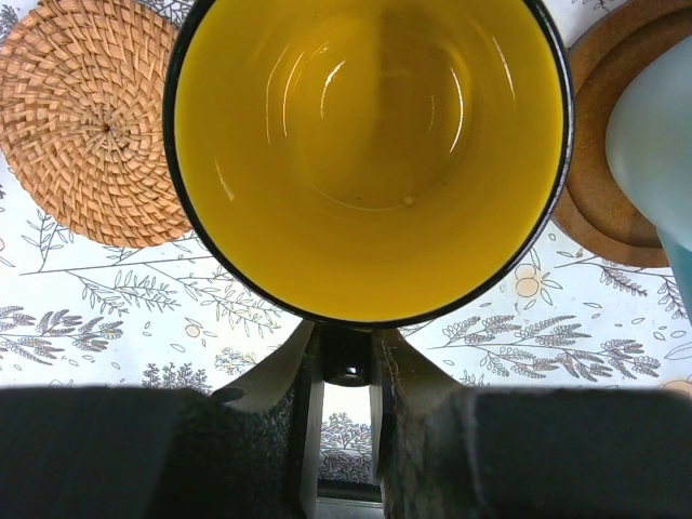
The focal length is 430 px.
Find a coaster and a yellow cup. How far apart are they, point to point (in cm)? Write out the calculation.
Coaster: pixel (84, 62), depth ≈ 17.4 cm
Yellow cup: pixel (369, 150), depth ≈ 17.0 cm
Offset across the image ≈ 12.4 cm
Depth offset = 17.4 − 17.0 = 0.4 cm
Total distance = √(offset across the image² + depth offset²) = √(12.4² + 0.4²) = 12.4 cm
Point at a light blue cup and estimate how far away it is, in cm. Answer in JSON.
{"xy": [650, 127], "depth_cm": 12.7}
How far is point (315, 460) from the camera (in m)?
0.086
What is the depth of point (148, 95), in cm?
17.6
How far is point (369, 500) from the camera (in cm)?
23.0
